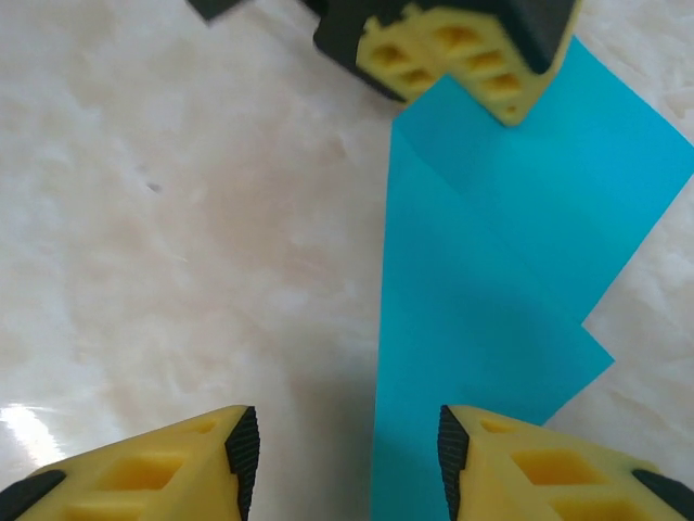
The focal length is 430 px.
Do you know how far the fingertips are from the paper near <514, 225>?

9.0 centimeters

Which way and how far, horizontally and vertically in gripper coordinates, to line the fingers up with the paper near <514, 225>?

right: 5.6 centimeters / up: 2.2 centimeters

